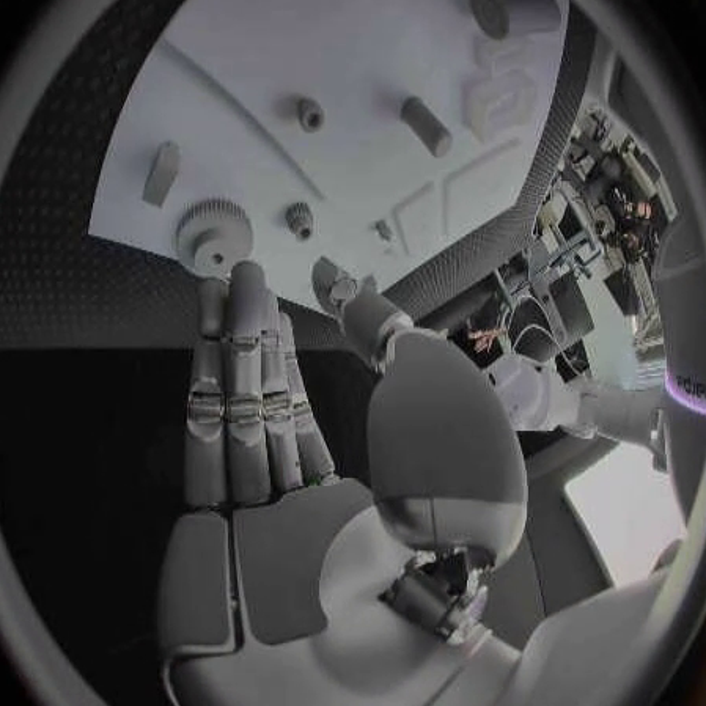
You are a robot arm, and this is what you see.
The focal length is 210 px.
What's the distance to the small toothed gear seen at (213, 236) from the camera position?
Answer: 12.3 cm.
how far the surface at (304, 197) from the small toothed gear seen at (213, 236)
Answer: 7.5 cm.
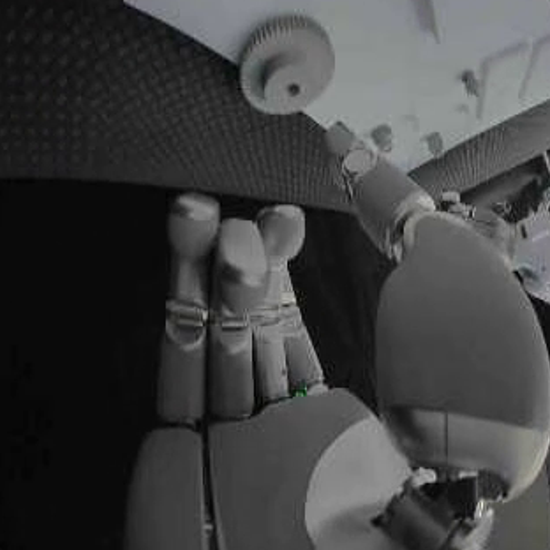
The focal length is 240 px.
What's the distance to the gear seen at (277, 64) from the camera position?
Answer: 11.4 cm.
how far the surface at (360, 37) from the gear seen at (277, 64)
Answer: 6.0 cm.
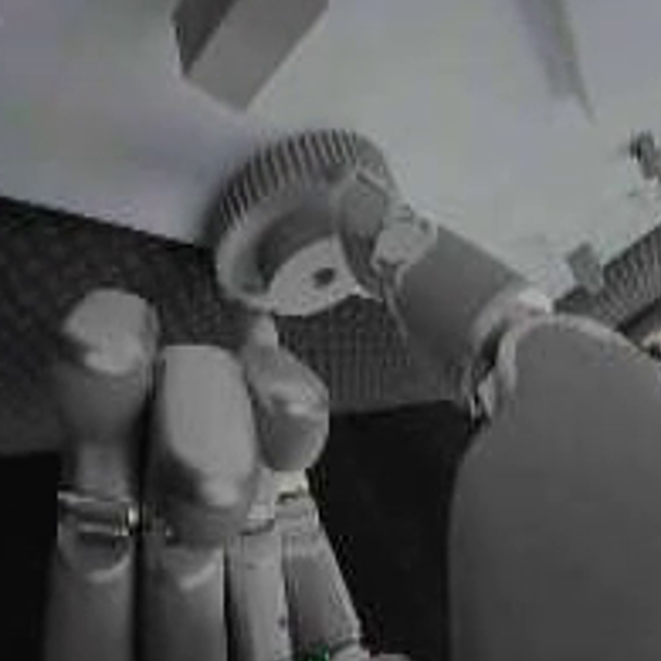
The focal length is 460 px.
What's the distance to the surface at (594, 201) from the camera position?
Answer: 22.8 cm.
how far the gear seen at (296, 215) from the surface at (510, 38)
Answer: 7.4 cm.
